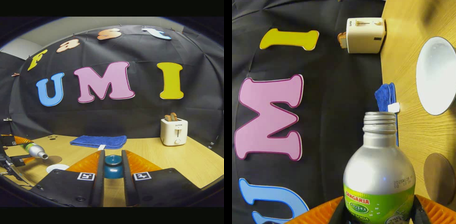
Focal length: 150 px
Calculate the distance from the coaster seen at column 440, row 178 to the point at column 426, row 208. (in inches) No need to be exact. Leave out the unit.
4

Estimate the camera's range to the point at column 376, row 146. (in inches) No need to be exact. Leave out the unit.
4

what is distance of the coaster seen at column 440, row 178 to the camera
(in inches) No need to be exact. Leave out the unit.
6

